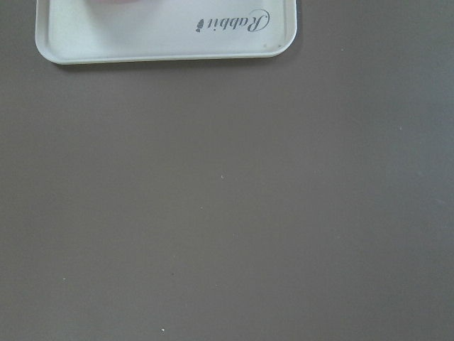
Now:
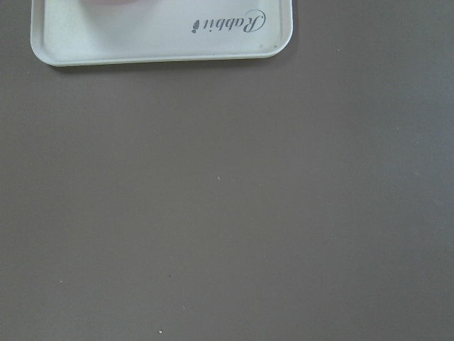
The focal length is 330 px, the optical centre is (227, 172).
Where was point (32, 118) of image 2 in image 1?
[37, 116]
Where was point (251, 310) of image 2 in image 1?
[254, 308]
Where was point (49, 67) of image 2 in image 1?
[53, 65]
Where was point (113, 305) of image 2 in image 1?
[116, 303]
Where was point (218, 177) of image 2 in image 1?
[222, 176]
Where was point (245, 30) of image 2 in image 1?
[249, 30]
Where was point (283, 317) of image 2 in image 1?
[285, 316]
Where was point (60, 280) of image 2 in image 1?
[63, 278]
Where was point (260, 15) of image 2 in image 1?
[264, 15]
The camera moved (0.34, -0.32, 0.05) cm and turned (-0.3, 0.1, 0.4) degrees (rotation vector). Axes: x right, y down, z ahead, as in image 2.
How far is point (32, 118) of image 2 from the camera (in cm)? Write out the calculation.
Same point in image 1: (37, 116)
Lens distortion: small
Corrected for the turn = (37, 116) rotated by (0.3, -0.1, -0.4) degrees = (36, 115)
Disparity in x = 36 - 32 = 4 px, too small to triangulate
Estimated depth ≈ 39.1 cm
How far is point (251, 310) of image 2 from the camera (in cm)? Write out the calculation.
Same point in image 1: (254, 308)
Lens distortion: small
Corrected for the turn = (254, 308) rotated by (0.3, -0.1, -0.4) degrees = (254, 306)
Disparity in y = 306 - 310 = -4 px, too small to triangulate
Estimated depth ≈ 36.2 cm
